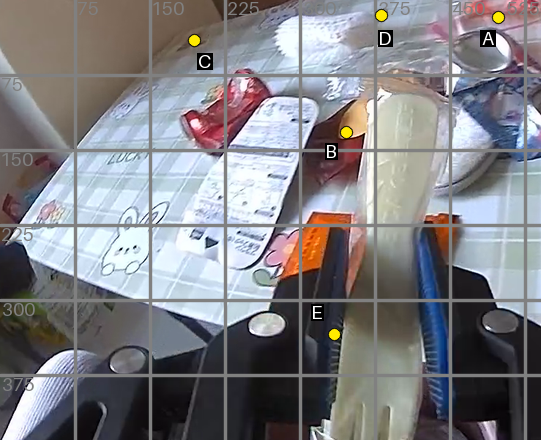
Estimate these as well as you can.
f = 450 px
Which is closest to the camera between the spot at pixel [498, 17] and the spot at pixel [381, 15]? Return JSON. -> {"estimate": "spot at pixel [498, 17]"}
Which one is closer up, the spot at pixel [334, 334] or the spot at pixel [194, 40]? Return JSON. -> {"estimate": "spot at pixel [334, 334]"}
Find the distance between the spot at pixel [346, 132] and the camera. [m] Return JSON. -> {"estimate_m": 0.391}
